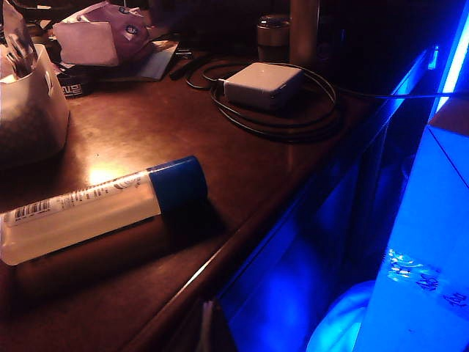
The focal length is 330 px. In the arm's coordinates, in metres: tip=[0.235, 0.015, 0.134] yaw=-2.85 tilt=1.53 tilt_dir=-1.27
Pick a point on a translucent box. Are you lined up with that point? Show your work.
Translucent box: pixel (29, 110)
Going straight down, the gripper lands: below the picture
Error right in the picture ≈ -0.206 m
Error up in the picture ≈ 0.246 m
Picture right, in the arm's axes = (cos(yaw), sin(yaw)) = (cos(-2.85), sin(-2.85)) = (-0.958, -0.287)
Picture up, in the arm's axes = (-sin(yaw), cos(yaw)) = (0.287, -0.958)
Move = error right × picture right + error up × picture up = -0.206 × (-0.958, -0.287) + 0.246 × (0.287, -0.958) = (0.268, -0.177) m
Target = tip + move = (0.235, 0.015) + (0.268, -0.177) = (0.503, -0.162) m
Distance to move = √(0.268² + (-0.177)²) = 0.321 m
Lined up (within 0.02 m)? 0.321 ≥ 0.02, so no
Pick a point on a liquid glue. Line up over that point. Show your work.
Liquid glue: pixel (95, 213)
Going straight down, the gripper lands: below the picture
Error right in the picture ≈ -0.103 m
Error up in the picture ≈ 0.124 m
Picture right, in the arm's axes = (cos(yaw), sin(yaw)) = (cos(-2.85), sin(-2.85)) = (-0.958, -0.287)
Picture up, in the arm's axes = (-sin(yaw), cos(yaw)) = (0.287, -0.958)
Move = error right × picture right + error up × picture up = -0.103 × (-0.958, -0.287) + 0.124 × (0.287, -0.958) = (0.134, -0.089) m
Target = tip + move = (0.235, 0.015) + (0.134, -0.089) = (0.369, -0.074) m
Distance to move = √(0.134² + (-0.089)²) = 0.161 m
Lined up already (within 0.02 m)? 0.161 ≥ 0.02, so no
